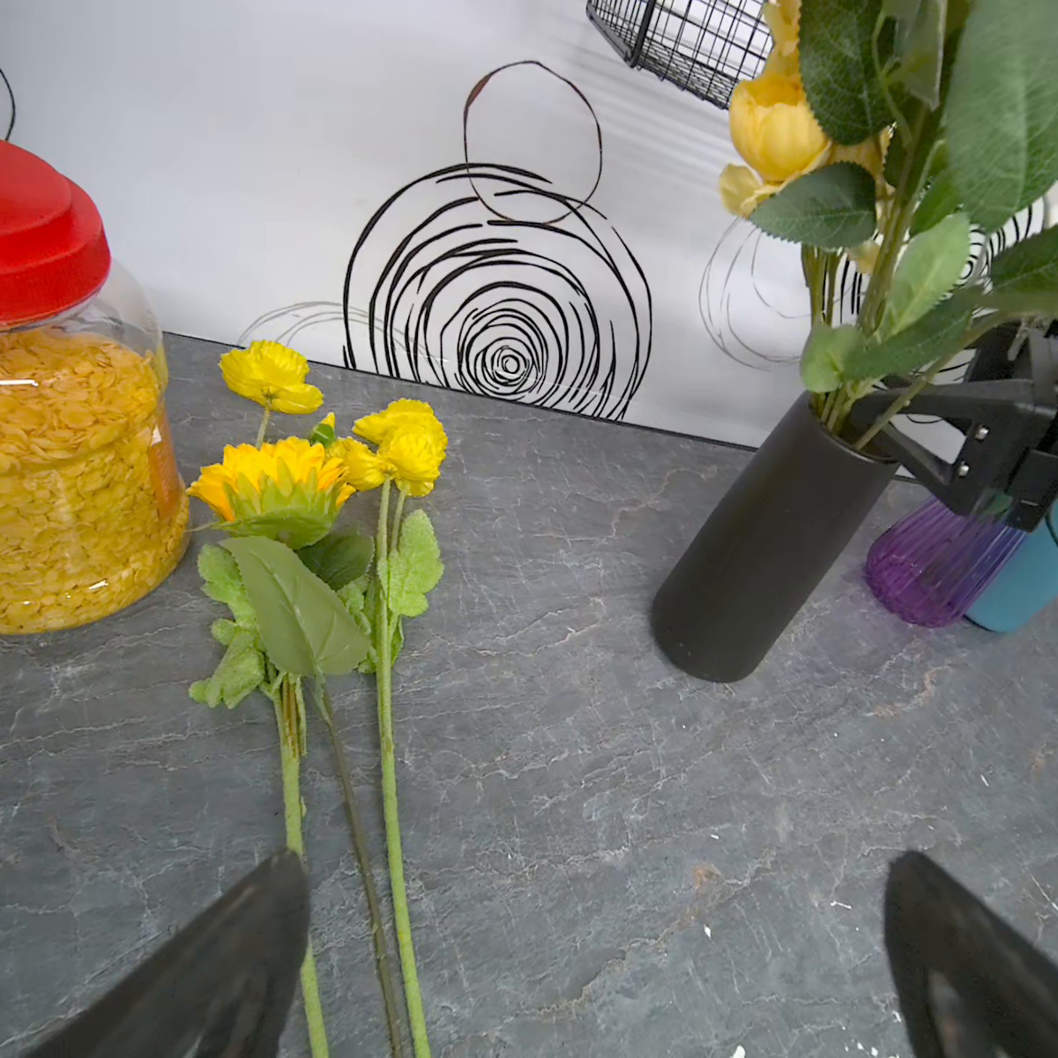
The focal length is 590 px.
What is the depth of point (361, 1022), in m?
0.271
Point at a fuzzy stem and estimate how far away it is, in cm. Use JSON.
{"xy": [384, 604], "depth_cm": 38.5}
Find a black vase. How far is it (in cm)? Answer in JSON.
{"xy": [778, 531], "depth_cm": 37.3}
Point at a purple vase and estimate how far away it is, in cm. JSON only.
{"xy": [936, 560], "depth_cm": 57.1}
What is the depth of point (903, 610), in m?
0.602
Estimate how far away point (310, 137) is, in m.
0.475
